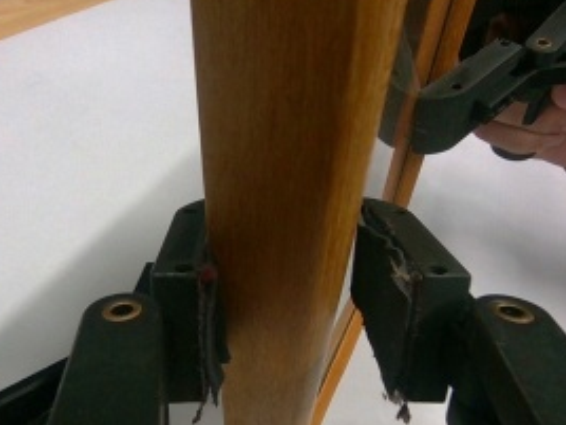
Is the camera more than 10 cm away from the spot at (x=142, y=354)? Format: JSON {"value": false}
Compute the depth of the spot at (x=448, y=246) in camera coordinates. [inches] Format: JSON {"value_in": 12.7}
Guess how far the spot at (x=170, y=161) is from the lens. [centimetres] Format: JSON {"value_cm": 30.2}
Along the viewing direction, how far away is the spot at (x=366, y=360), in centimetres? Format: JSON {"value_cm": 23.8}
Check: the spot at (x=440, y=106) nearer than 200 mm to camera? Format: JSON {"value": true}
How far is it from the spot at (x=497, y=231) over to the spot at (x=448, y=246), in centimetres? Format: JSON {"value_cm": 5.2}
